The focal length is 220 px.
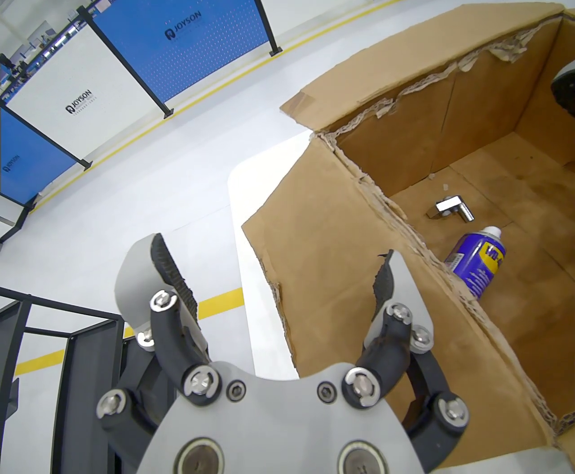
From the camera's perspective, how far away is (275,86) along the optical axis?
1853mm

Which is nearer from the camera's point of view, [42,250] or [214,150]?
[214,150]

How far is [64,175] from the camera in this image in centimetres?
267.0

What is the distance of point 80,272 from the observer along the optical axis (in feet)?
5.515

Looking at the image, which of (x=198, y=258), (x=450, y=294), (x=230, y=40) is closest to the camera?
(x=450, y=294)

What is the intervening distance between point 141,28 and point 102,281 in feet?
7.445

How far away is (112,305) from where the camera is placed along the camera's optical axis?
1407 mm

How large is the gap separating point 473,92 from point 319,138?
0.187 metres

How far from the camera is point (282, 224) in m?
0.176

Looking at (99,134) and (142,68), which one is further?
(99,134)

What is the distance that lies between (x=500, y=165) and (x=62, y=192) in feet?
12.713

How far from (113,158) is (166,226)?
5.421 feet

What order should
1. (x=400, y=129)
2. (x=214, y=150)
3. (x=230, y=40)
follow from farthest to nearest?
(x=230, y=40), (x=214, y=150), (x=400, y=129)

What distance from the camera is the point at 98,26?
169.2 centimetres

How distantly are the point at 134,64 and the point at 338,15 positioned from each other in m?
2.092

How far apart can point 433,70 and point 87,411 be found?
1.322 meters

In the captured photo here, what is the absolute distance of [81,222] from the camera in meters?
2.031

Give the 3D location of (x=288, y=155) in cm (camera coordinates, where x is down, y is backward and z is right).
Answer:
(-17.0, -42.5, 1.8)

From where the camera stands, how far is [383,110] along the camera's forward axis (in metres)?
0.197

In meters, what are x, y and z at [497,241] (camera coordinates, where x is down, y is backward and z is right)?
(0.000, -0.207, 0.223)

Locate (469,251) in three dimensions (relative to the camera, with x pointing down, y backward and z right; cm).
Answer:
(1.0, -21.4, 19.7)

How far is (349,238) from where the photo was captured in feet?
0.436

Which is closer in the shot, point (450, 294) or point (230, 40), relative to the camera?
point (450, 294)
